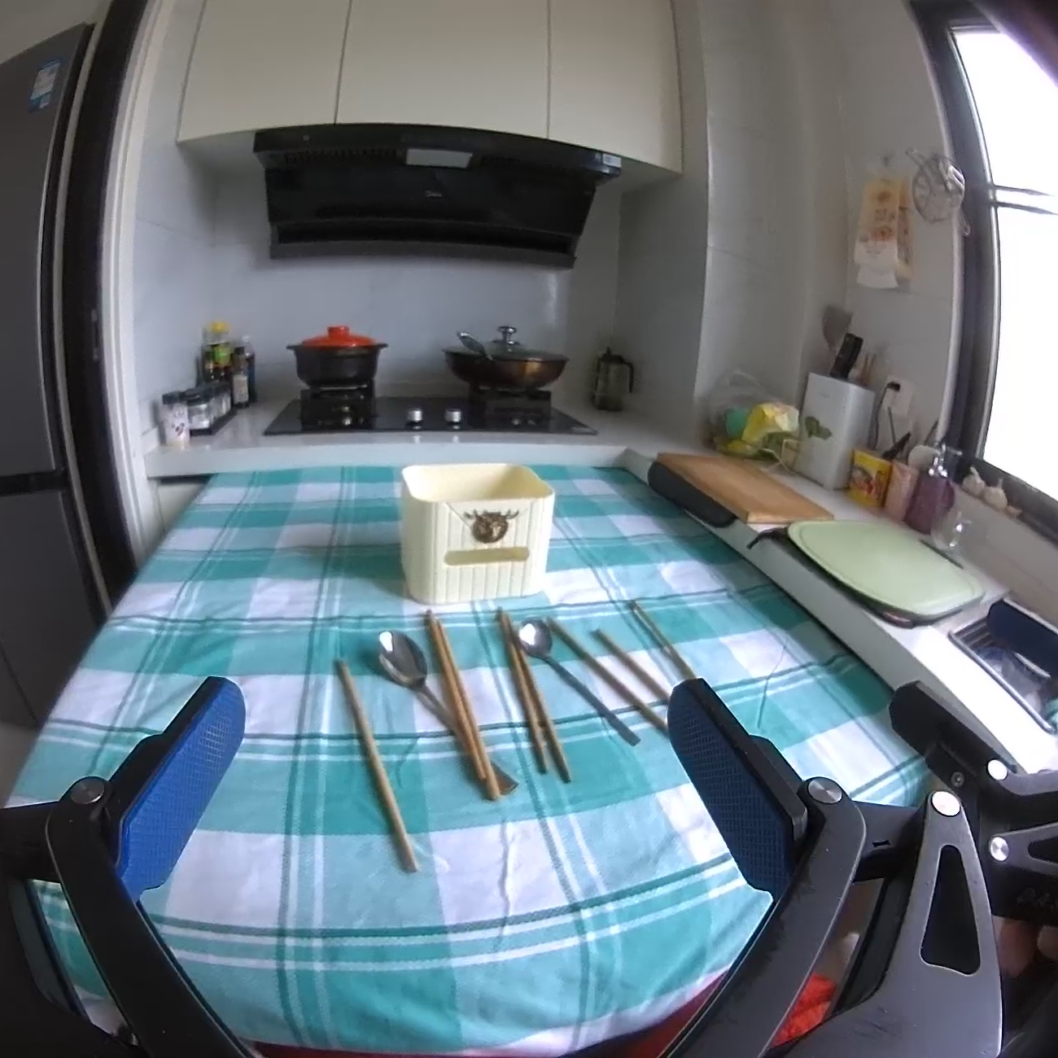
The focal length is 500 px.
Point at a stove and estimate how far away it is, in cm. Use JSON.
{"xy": [352, 409], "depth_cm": 116.8}
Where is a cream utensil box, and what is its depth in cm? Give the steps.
Location: (474, 523)
Endpoints: (401, 533), (549, 533)
Apparent size = 549 - 401 = 148 px
Physical size ≈ 16.7 cm
Distance = focal length * physical size / apparent size = 500 * 16.7 / 148 = 56.4 cm
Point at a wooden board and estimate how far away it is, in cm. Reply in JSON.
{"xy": [741, 487], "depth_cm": 78.1}
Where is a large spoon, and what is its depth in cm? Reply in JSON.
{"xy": [402, 659], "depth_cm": 45.4}
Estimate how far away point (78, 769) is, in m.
0.294
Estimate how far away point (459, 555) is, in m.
0.548
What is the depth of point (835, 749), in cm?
34.1
